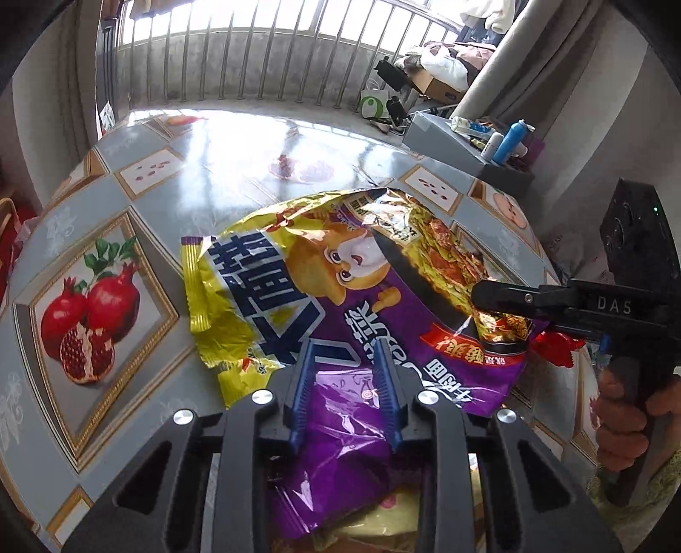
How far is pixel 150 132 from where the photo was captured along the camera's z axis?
0.723ft

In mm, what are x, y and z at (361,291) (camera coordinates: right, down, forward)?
(10, 2, 132)

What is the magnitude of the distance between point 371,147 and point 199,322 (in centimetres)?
28.7

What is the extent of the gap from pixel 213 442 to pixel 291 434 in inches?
0.96

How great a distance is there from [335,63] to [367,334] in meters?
2.07

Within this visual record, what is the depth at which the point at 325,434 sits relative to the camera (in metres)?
0.09

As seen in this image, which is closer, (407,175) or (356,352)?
(356,352)

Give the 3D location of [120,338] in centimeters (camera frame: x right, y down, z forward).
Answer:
(-12.5, 2.9, 10.7)

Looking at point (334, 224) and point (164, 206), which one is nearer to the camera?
point (334, 224)

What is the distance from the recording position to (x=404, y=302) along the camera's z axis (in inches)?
5.21

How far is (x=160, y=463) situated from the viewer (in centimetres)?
4.5

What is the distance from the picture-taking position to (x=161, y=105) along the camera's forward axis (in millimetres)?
1262

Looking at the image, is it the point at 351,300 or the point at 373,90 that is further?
the point at 373,90

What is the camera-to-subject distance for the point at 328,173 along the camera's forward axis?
0.24 metres

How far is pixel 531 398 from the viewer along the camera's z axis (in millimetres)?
157

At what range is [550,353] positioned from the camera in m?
0.12

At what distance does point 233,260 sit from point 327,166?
0.540 ft
